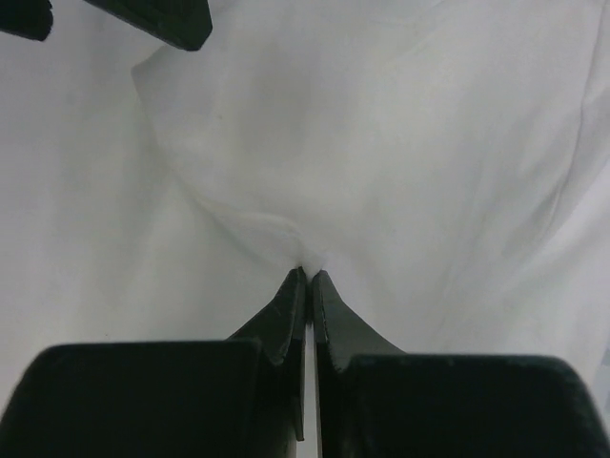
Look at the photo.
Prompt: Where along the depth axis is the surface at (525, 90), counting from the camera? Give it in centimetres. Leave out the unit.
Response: 16.4

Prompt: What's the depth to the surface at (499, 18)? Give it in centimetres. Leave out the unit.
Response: 16.1

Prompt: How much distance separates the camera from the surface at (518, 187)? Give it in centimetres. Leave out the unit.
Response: 16.9

